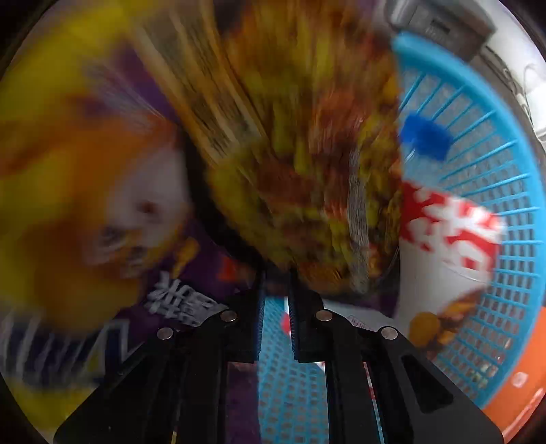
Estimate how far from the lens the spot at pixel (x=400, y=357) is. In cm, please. 4.8
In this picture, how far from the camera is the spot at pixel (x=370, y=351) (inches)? 2.3
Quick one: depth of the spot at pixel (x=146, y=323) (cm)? 6.5
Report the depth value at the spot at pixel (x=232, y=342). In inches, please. 2.4
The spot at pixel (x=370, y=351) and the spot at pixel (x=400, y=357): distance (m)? 0.013
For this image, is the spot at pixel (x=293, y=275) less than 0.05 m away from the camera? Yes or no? no
